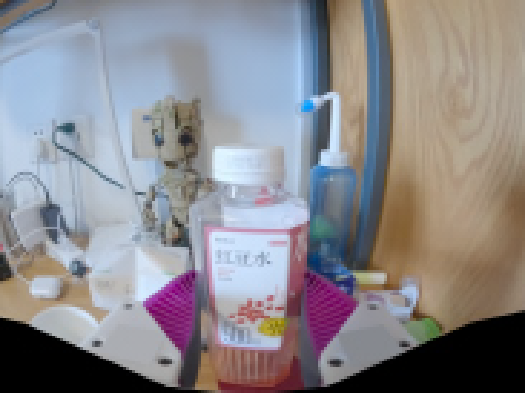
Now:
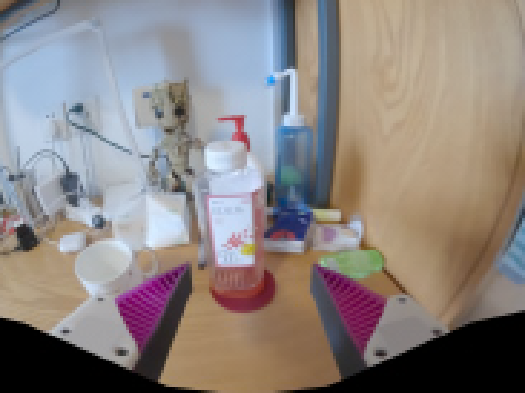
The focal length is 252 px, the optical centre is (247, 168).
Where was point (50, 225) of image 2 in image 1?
[26, 258]
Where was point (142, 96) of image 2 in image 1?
[142, 119]
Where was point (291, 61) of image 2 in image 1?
[324, 88]
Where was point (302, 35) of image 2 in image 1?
[339, 57]
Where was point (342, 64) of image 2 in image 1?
[397, 87]
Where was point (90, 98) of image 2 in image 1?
[82, 118]
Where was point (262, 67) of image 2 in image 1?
[290, 95]
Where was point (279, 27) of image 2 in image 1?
[311, 47]
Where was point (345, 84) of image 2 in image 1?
[401, 112]
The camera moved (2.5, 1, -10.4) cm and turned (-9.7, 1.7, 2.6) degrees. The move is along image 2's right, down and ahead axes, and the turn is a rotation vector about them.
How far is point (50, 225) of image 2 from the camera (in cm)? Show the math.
Match in image 1: (26, 258)
Lens distortion: too large to triangulate
Estimated depth ≈ 40.1 cm
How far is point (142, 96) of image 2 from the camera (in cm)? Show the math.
Match in image 1: (142, 119)
Lens distortion: too large to triangulate
Estimated depth ≈ 44.8 cm
